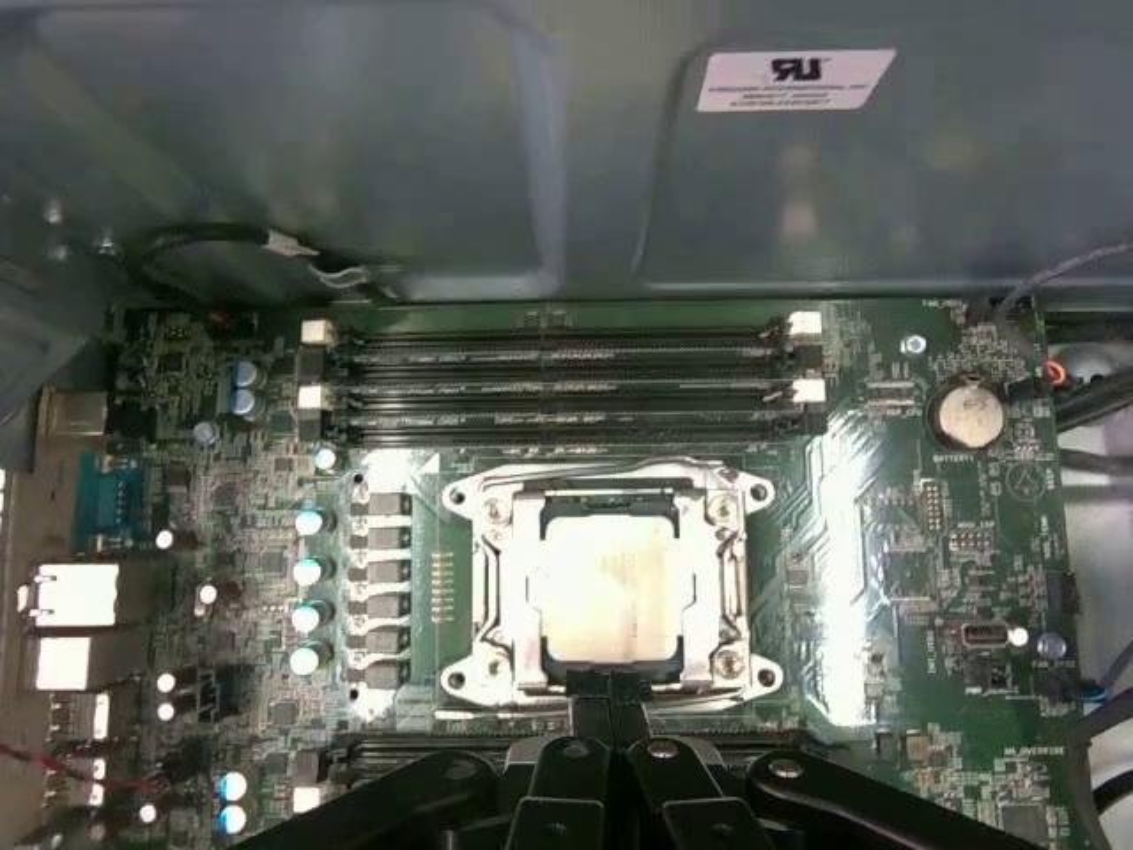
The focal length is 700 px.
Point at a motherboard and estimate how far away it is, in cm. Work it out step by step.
Location: (372, 521)
Opposite edges: (41, 573), (1071, 573)
Apparent size = 1071 - 41 = 1030 px
Real size ~ 30.4 cm
Distance from the camera = focal length * real size / apparent size = 700 * 30.4 / 1030 = 20.7 cm
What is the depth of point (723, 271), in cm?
21.2
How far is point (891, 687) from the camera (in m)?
0.215
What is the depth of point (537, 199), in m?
0.168
